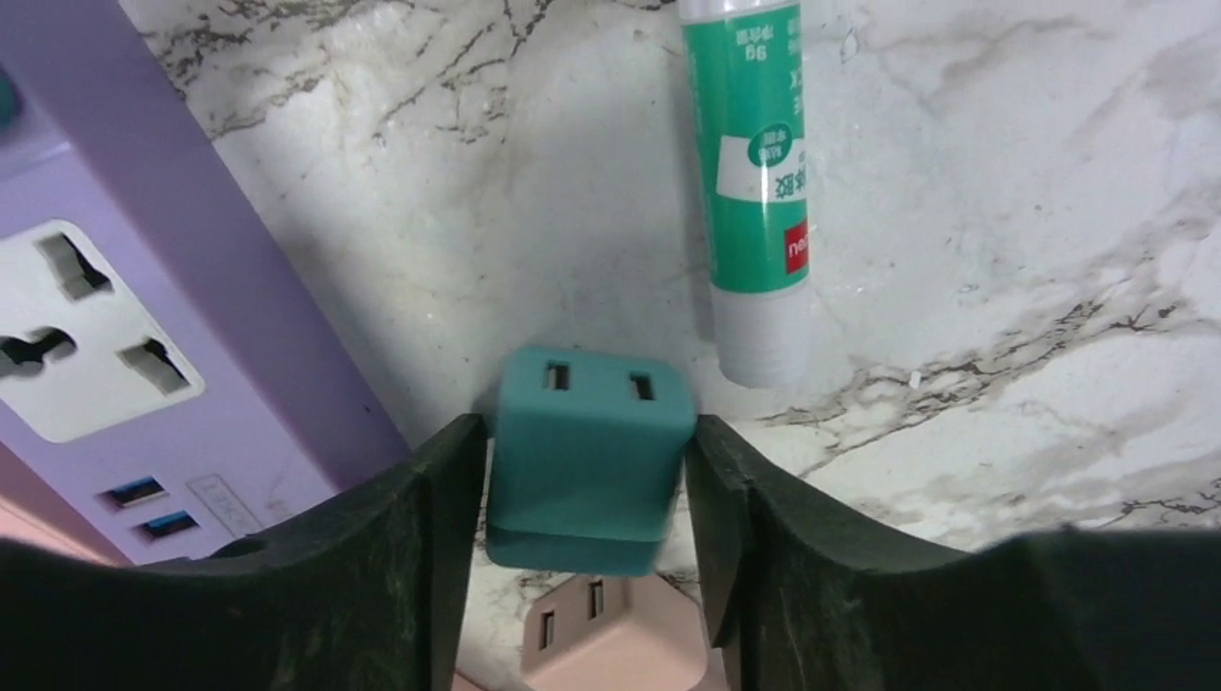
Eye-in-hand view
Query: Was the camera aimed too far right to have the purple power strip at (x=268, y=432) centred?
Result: Yes
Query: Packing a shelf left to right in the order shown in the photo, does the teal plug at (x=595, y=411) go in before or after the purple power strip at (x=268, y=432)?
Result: After
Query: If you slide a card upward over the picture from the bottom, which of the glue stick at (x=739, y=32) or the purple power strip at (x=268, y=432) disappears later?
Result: The glue stick
